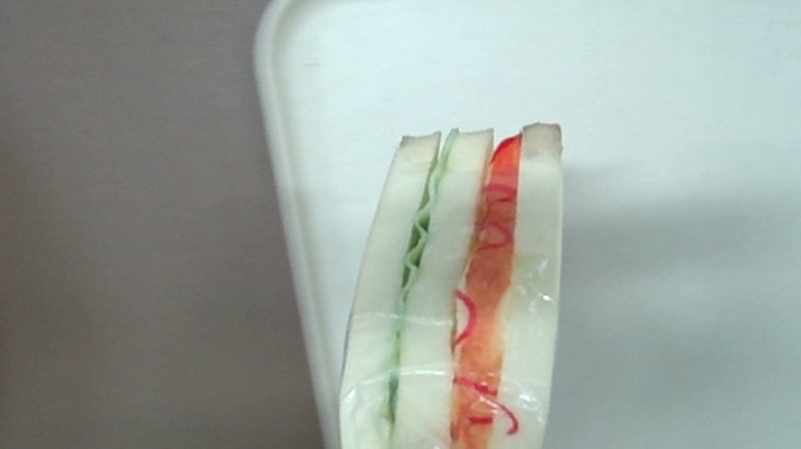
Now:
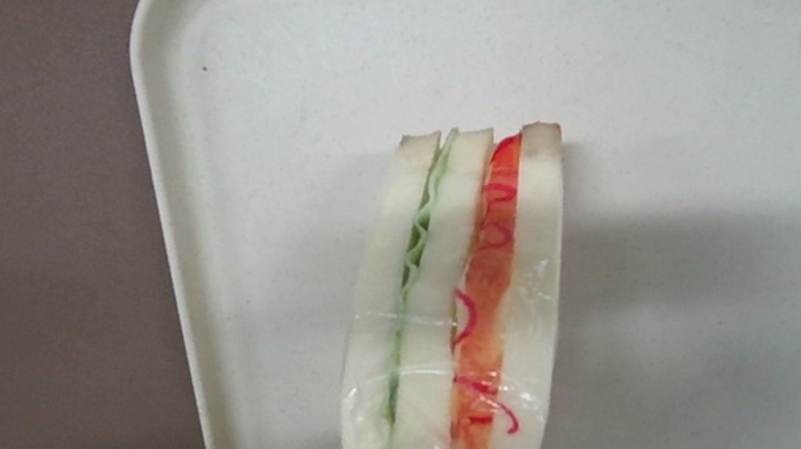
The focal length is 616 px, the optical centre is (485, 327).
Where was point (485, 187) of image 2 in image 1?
moved
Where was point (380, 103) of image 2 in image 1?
[447, 87]
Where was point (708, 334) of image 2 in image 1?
[704, 259]
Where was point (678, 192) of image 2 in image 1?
[678, 148]
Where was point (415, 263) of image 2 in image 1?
moved
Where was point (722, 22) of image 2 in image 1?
[708, 15]
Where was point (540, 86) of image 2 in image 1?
[570, 69]
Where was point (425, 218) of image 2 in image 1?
moved
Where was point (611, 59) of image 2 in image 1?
[624, 46]
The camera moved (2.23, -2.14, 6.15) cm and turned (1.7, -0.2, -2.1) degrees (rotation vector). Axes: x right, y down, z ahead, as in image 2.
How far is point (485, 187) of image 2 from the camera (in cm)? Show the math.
Match in image 1: it moved, so can't triangulate
Depth: about 15.7 cm
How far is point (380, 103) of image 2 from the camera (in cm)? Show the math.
Match in image 1: (447, 87)
Lens distortion: small
Without the rotation = (447, 87) rotated by (-1.7, 0.2, 2.1) degrees = (458, 107)
Disparity in x = 458 - 380 = 78 px
Pixels from centre = 458 - 485 = -27 px
Depth = (focal length * move right - pixels from centre * move ahead) / disparity = (616 * 2.23 - (-27) * 6.15) / 78 = (1373.68 - (-166.05)) / 78 = 1539.73 / 78 = 19.7 cm
